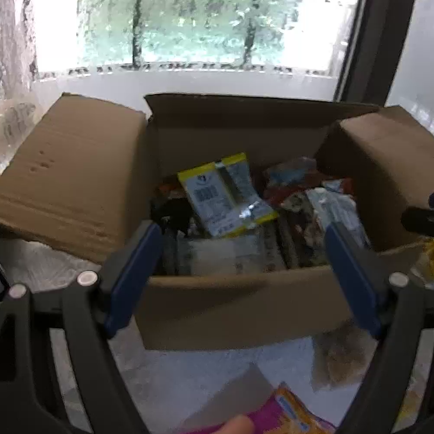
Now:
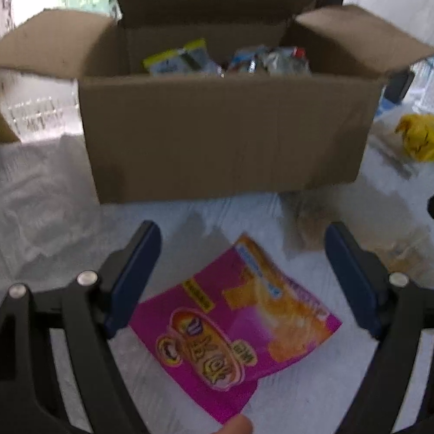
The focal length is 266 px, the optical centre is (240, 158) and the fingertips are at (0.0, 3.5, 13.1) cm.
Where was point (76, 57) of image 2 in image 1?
[113, 209]
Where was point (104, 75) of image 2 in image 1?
[143, 212]
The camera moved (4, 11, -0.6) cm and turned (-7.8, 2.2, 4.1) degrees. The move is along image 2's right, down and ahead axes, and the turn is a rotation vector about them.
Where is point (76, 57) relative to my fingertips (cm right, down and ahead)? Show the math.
Match in image 1: (113, 209)
Lens distortion: too large to triangulate
Depth by eye ≈ 17.9 cm
Right of the camera ≈ -13.6 cm
Down from the camera ≈ -8.4 cm
From the fingertips = (right, down, depth) - fingertips = (-13.6, -8.4, 17.9) - (0.0, 3.5, 13.1) = (-13.6, -11.9, 4.8) cm
Between the fingers? no
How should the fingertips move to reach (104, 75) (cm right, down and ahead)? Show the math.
Match in image 1: (143, 212)
Lens distortion: too large to triangulate
Depth by eye ≈ 23.5 cm
Right of the camera ≈ -13.8 cm
Down from the camera ≈ -8.4 cm
From the fingertips = (right, down, depth) - fingertips = (-13.8, -8.4, 23.5) - (0.0, 3.5, 13.1) = (-13.8, -11.9, 10.4) cm
Between the fingers? no
